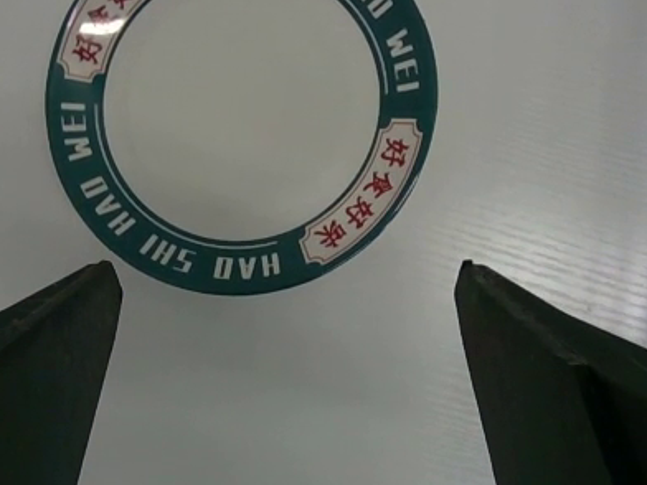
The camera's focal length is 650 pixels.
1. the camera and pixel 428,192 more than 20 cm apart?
Yes.
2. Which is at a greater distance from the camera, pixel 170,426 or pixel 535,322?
Pixel 170,426.
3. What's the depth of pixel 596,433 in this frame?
8.1 cm.
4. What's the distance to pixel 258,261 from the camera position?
29.7 cm.
